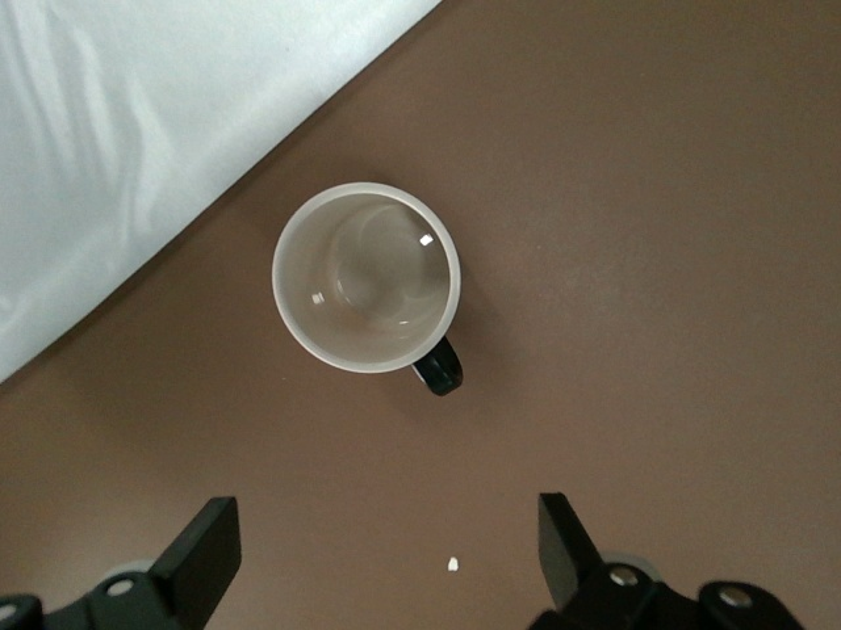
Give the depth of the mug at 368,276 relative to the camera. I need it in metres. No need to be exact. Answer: 0.34 metres
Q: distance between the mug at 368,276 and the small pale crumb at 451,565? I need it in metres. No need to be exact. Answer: 0.22 metres
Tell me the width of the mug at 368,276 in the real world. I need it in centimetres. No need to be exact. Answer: 10 centimetres
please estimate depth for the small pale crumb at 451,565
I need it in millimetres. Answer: 365 millimetres
